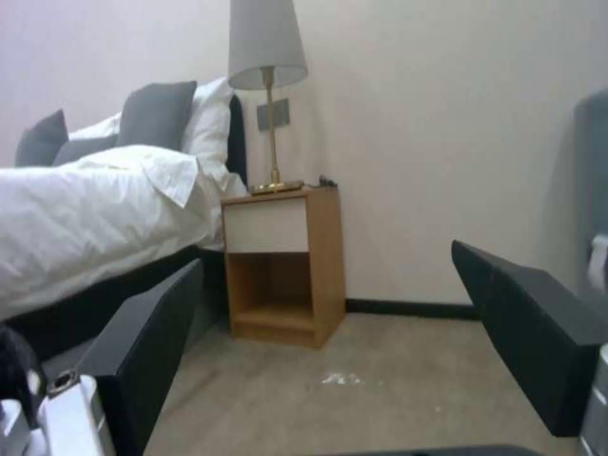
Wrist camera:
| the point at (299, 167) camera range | 1457 mm |
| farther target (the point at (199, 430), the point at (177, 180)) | the point at (177, 180) |
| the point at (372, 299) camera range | 1362 mm |
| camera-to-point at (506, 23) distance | 1057 mm |
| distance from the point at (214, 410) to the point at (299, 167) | 861 mm |
